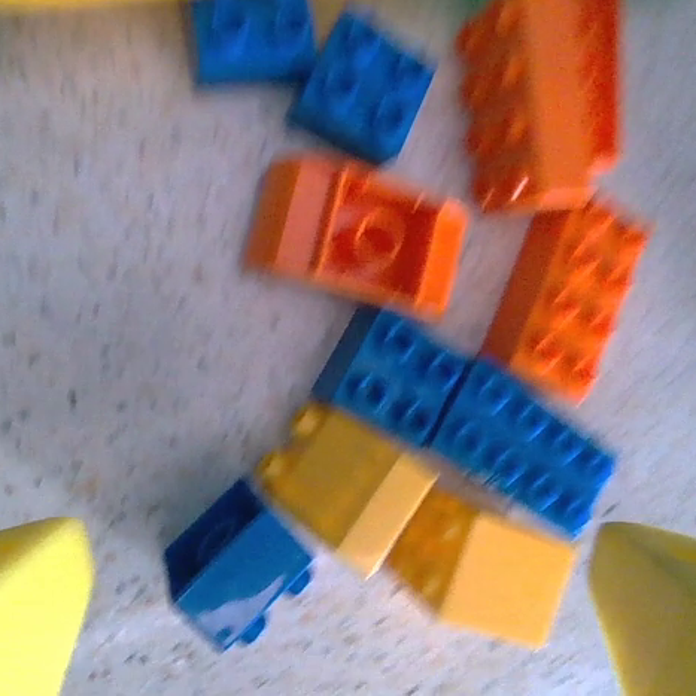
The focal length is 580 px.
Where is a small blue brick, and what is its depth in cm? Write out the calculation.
Pixel: (234, 562)
Endpoints: (186, 617), (283, 523)
Span in the image = sqrt((283 - 186)**2 + (617 - 523)**2) = 135 px
True span ~ 3.1 cm
Depth = focal length * true span / span in the image = 580 * 3.1 / 135 = 13.3 cm
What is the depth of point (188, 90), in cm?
16.3
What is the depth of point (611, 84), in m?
0.20
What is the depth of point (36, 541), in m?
0.08
